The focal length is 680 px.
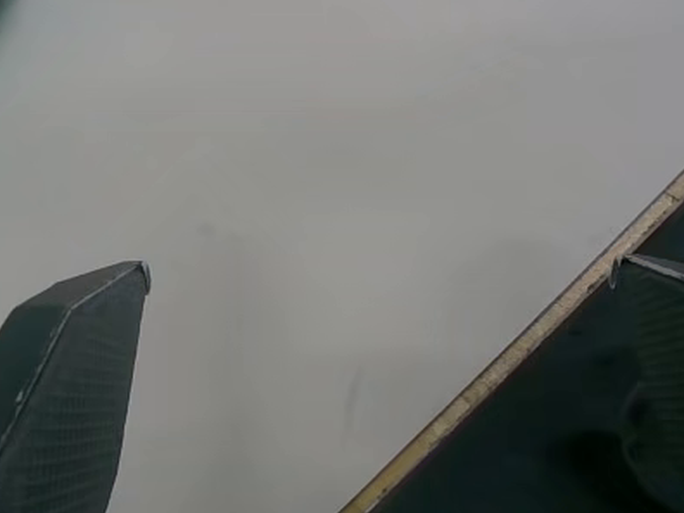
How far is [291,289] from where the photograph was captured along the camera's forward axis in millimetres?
136

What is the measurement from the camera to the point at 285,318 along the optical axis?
134mm

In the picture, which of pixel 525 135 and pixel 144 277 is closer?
pixel 144 277

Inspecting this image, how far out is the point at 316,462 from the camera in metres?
0.12

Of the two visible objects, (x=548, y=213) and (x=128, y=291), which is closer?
(x=128, y=291)

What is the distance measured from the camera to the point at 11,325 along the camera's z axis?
7.1 cm

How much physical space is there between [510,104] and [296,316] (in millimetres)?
62

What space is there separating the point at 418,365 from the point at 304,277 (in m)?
0.03

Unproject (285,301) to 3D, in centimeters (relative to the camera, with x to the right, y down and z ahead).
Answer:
(-1.1, 0.9, 13.5)

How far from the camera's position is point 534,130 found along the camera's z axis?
5.44 inches

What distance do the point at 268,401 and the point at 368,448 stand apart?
2.0cm

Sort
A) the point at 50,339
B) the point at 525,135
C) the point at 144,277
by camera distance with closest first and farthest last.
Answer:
the point at 50,339 → the point at 144,277 → the point at 525,135

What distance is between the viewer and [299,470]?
122 mm

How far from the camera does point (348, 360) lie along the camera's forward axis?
0.421 feet

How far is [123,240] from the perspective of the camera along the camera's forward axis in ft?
0.50

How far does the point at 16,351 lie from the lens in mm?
67

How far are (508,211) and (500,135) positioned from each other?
17 mm

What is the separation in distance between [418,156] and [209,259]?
0.05m

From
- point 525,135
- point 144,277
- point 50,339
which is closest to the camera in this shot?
point 50,339

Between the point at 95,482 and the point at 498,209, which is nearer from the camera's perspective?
the point at 95,482

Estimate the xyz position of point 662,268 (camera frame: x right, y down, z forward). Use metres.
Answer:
(0.042, 0.002, 0.092)

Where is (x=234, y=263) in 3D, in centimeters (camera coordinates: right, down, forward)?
(-2.3, 0.1, 14.2)
